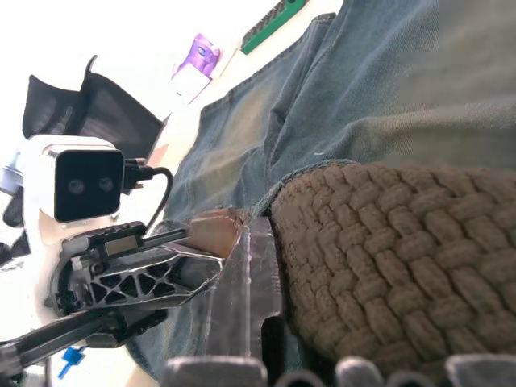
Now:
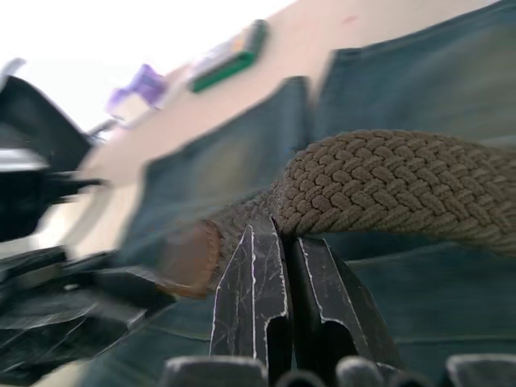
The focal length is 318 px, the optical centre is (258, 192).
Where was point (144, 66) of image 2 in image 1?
[199, 37]
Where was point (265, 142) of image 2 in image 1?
[314, 88]
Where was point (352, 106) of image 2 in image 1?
[417, 20]
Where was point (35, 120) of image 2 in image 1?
[114, 110]
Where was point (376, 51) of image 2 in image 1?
out of view
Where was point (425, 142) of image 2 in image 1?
moved
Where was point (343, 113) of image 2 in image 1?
[404, 32]
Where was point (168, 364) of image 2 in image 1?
on the gripper
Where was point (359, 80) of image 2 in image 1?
out of view
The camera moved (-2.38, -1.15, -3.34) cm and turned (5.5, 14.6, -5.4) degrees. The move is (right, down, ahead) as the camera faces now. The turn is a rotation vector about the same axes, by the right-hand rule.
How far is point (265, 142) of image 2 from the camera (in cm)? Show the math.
In image 1: (314, 88)
Lens distortion: small
Without the rotation = (314, 88) rotated by (-5.5, -14.6, 5.4) degrees = (240, 124)
Shift in x = 240 - 265 = -25 px
Pixels from centre = 240 - 258 = -18 px
Depth = (focal length * move right - pixels from centre * move ahead) / shift = (318 * (-2.38) - (-18) * (-3.34)) / (-25) = (-756.84 - 60.12) / (-25) = -816.96 / (-25) = 32.7 cm
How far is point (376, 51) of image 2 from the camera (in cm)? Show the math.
In image 1: out of view, so can't triangulate
Estimated depth: about 30.2 cm
